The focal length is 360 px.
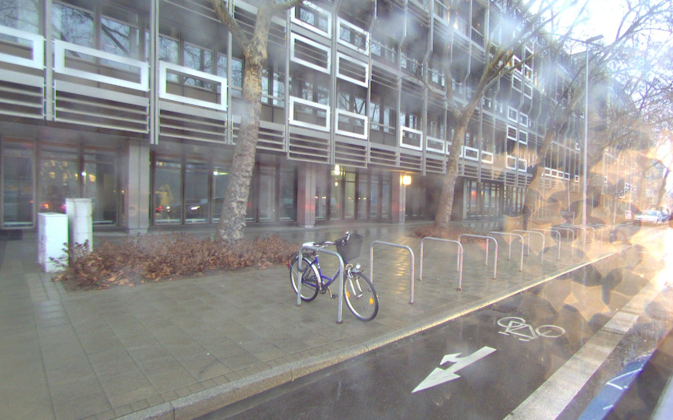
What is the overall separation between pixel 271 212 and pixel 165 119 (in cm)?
832

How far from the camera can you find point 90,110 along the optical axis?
1056 centimetres

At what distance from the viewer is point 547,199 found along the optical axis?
4095 centimetres

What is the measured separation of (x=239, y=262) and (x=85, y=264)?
270cm

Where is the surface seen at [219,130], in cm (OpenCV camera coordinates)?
(-444, -291, 1339)

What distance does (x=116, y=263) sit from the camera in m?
6.29

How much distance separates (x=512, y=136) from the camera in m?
30.1

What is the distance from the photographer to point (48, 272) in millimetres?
6241

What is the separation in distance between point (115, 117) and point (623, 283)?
13.0 m

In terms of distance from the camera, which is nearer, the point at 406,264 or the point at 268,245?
the point at 268,245

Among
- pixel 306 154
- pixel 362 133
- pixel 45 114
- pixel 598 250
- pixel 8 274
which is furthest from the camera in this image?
pixel 362 133

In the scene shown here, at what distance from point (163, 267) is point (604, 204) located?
6010cm

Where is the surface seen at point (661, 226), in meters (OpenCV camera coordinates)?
(26.87, 1.32, 29.67)

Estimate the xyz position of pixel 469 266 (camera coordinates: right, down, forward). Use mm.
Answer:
(3209, 1319, 8606)

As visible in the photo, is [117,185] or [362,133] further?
[362,133]

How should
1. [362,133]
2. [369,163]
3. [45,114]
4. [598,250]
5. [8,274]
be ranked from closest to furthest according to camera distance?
[8,274] → [45,114] → [598,250] → [362,133] → [369,163]

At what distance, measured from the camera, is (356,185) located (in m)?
23.3

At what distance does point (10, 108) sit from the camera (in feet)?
30.7

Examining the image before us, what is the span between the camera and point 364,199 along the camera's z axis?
80.6 ft

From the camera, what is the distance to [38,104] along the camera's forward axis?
8959mm

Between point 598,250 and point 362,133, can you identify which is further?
point 362,133

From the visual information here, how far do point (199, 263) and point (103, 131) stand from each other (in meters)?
6.94

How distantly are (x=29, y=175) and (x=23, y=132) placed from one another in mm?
1399
